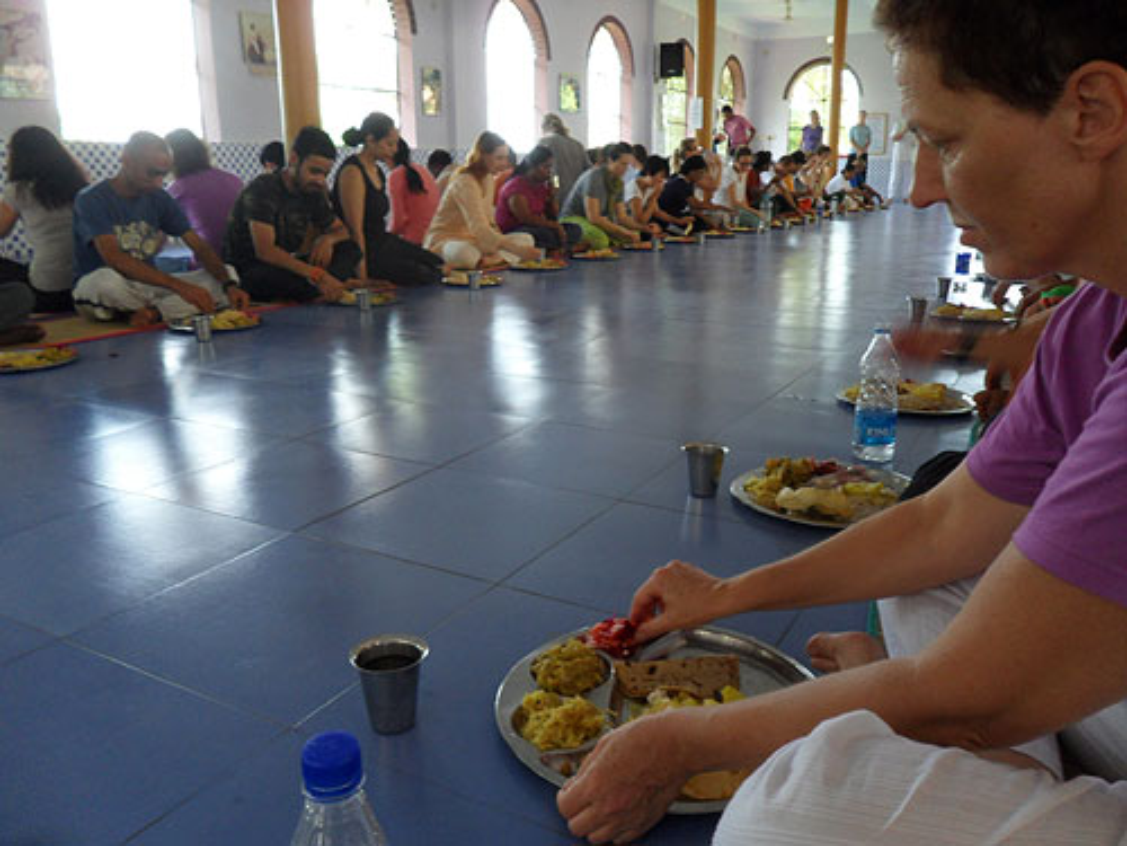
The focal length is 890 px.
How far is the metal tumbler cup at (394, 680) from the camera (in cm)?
139.6
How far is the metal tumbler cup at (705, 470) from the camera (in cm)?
237.3
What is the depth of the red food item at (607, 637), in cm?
150.2
